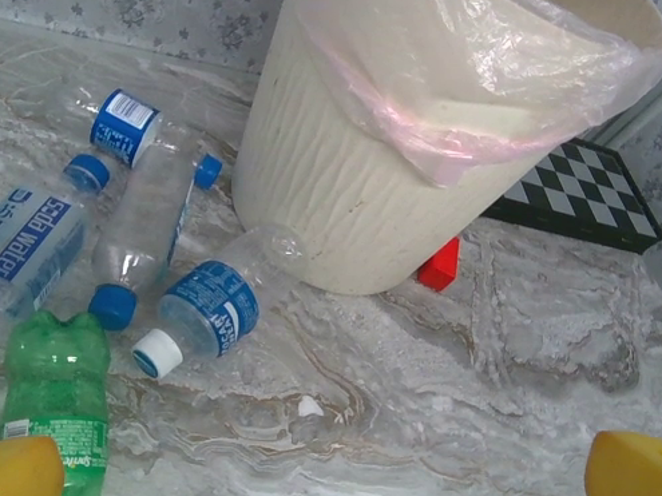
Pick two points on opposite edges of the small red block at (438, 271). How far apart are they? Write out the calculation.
Real size ≈ 5.3 cm
Edge pixels: (425, 285), (459, 251)
Size in pixels = √((459 − 425)² + (285 − 251)²) = 48 px
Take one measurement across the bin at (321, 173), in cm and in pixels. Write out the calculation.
Real size ≈ 27.2 cm
Edge pixels: (248, 119), (607, 119)
Size in pixels = 607 − 248 = 359 px
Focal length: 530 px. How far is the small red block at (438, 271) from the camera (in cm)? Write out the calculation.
Distance = focal length × real size ÷ size in pixels = 530 × 5.3 ÷ 48 = 58.5 cm
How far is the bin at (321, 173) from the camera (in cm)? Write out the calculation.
Distance = focal length × real size ÷ size in pixels = 530 × 27.2 ÷ 359 = 40.2 cm
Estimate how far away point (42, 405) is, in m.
0.298
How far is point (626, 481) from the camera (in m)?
0.082
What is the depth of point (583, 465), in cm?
50.4
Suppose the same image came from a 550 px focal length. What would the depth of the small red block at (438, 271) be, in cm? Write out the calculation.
Distance = focal length × real size ÷ size in pixels = 550 × 5.3 ÷ 48 = 60.7 cm
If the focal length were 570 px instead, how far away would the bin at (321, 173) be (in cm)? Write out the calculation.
Distance = focal length × real size ÷ size in pixels = 570 × 27.2 ÷ 359 = 43.2 cm
